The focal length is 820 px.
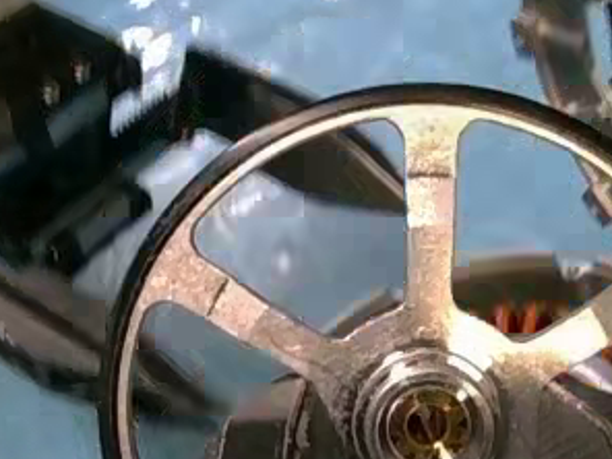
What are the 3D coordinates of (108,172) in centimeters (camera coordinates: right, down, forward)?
(-4.9, -1.4, 20.8)

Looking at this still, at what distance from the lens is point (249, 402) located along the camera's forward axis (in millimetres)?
86

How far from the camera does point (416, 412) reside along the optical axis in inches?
3.68

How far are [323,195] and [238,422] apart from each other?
131 millimetres

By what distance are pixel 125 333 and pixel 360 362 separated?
2.8cm

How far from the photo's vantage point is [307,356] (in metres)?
0.096

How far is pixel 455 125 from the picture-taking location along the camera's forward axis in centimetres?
9.4

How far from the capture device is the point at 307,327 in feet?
0.315

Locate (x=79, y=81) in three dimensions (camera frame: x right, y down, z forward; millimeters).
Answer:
(-50, -32, 187)

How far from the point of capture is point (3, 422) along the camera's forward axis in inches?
9.97

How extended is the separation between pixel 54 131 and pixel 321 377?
0.372 feet

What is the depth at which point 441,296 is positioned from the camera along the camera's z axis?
0.095 metres

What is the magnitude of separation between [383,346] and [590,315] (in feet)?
0.081

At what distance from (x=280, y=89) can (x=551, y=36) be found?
3.09 inches

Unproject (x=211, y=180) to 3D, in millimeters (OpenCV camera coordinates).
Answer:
(-11, -5, 97)

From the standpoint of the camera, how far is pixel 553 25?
0.448 feet

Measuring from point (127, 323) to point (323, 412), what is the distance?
0.99 inches

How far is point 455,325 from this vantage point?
3.71 inches
